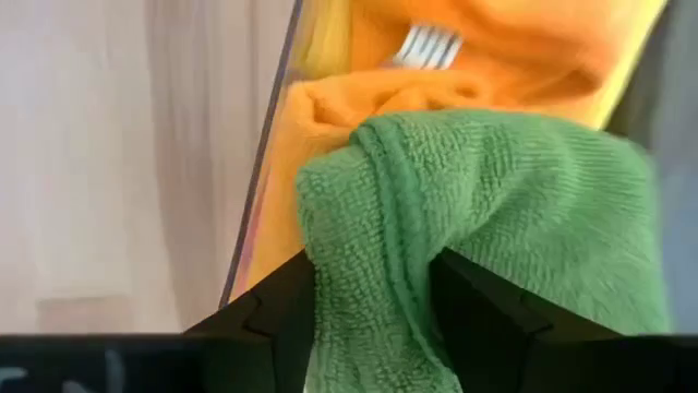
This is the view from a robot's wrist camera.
> How far into the scene is pixel (638, 79), counting from the camera?
1) 429 mm 2) 736 mm 3) 249 mm
3
> Is pixel (575, 216) more remote from the camera than pixel (143, 182)?
1) Yes 2) No
2
> Range to pixel (509, 102)?
1) 85 mm 2) 49 mm 3) 146 mm 4) 28 mm
3
